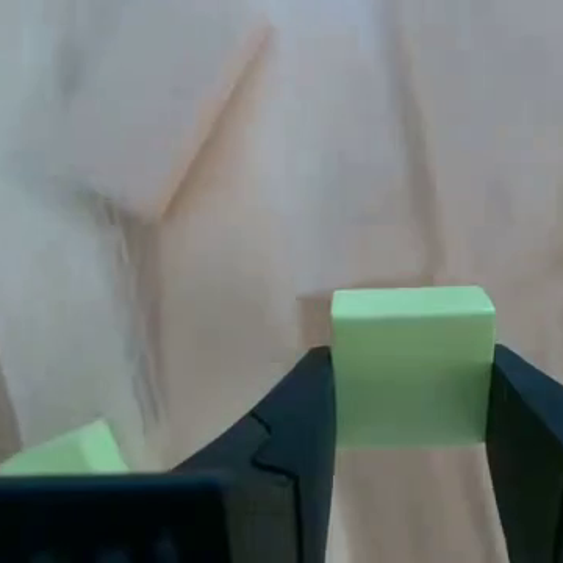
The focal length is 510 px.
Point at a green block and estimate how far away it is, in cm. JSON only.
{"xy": [413, 335], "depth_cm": 9.5}
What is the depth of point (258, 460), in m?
0.062
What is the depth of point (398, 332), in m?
0.096
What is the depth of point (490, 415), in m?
0.091
